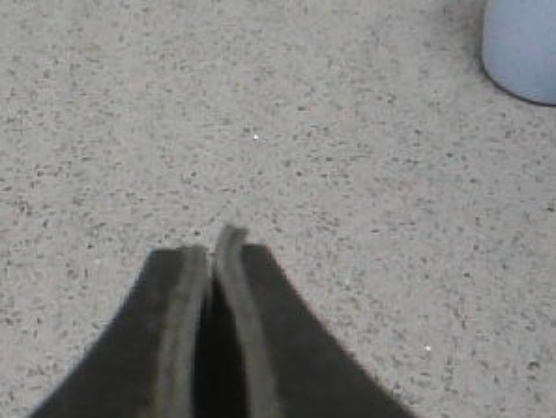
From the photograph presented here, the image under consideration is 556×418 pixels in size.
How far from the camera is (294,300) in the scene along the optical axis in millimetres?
103

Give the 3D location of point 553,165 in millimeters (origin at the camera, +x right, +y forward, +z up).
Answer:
(121, 417, 20)

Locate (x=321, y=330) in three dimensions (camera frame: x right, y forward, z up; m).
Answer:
(0.004, 0.096, -0.012)

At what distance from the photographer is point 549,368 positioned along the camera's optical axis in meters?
0.34

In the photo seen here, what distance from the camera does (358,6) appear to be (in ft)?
1.59

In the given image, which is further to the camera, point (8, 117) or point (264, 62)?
point (264, 62)

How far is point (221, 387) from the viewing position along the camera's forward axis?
102mm

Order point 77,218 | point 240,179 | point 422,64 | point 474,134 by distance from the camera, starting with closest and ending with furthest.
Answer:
point 77,218
point 240,179
point 474,134
point 422,64

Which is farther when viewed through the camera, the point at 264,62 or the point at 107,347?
the point at 264,62

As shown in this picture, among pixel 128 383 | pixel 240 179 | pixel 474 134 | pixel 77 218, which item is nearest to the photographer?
pixel 128 383

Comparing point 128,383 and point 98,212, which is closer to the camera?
point 128,383

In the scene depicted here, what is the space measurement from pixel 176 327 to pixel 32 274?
0.803 ft

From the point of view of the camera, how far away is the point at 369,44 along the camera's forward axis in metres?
0.46

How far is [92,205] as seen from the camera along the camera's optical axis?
356 mm

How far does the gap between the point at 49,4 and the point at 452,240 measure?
0.738 feet

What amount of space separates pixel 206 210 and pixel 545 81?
0.582ft

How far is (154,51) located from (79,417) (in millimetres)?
367

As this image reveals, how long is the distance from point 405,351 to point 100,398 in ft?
0.86

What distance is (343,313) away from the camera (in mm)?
341

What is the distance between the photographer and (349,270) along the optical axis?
355 millimetres

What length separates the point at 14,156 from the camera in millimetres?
367

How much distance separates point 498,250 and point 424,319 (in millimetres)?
52

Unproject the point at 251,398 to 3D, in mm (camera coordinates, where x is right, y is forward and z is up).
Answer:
(-2, 84, -16)
